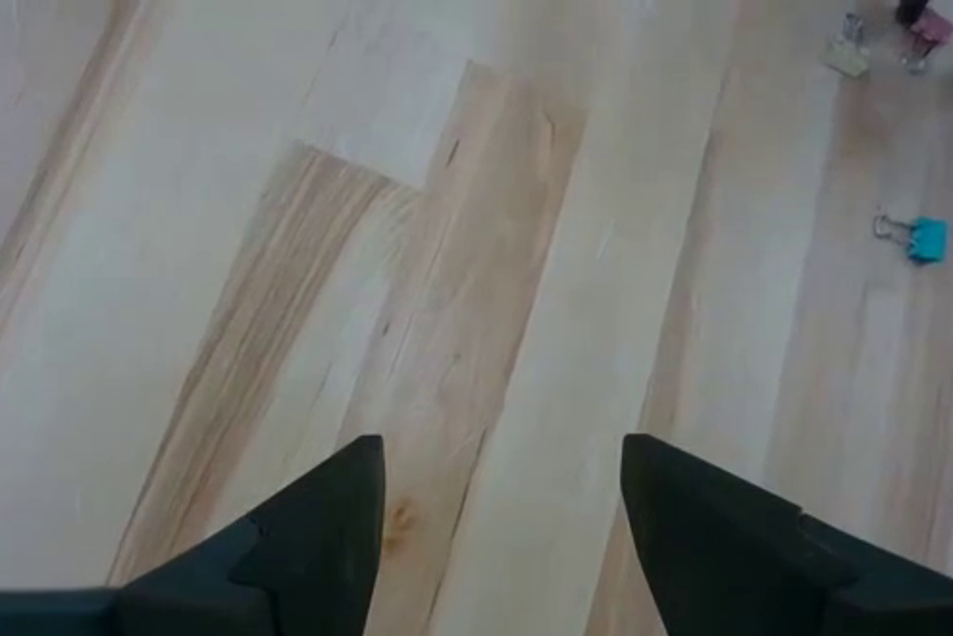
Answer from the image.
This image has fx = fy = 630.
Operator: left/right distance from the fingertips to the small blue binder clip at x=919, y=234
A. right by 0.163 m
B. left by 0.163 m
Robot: A. right by 0.163 m
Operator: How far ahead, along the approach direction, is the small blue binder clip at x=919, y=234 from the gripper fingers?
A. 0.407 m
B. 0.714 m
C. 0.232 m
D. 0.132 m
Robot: D. 0.132 m
